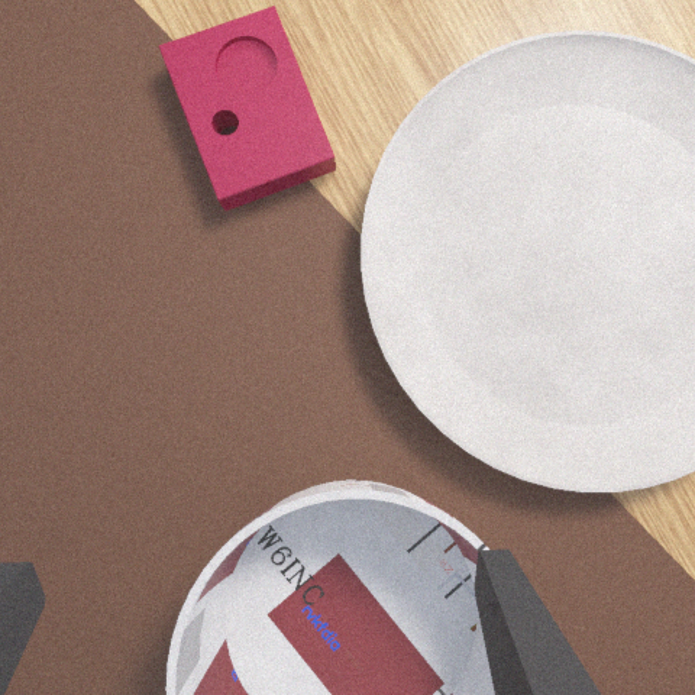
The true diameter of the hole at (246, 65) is 1.1 inches.
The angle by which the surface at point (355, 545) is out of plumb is 90°.
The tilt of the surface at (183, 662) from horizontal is 85°.
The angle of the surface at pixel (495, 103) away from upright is 68°.
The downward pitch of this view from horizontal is 86°.
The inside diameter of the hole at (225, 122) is 0.5 inches.
